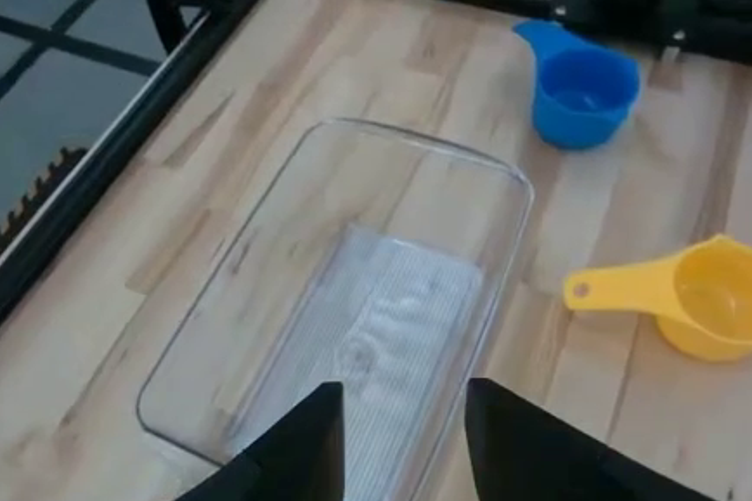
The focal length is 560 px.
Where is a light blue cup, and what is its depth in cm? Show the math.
Pixel: (586, 78)
Edge pixels: (542, 136), (585, 39)
Apparent size = sqrt((585 - 542)^2 + (136 - 39)^2) = 106 px
True size ≈ 8.3 cm
Depth = focal length * true size / apparent size = 560 * 8.3 / 106 = 43.8 cm
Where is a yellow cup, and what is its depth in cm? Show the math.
Pixel: (721, 295)
Edge pixels: (668, 341), (707, 241)
Apparent size = sqrt((707 - 668)^2 + (341 - 241)^2) = 107 px
True size ≈ 7.1 cm
Depth = focal length * true size / apparent size = 560 * 7.1 / 107 = 37.2 cm
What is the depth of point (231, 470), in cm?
6.8
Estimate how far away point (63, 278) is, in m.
0.457
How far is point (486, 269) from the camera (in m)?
0.430
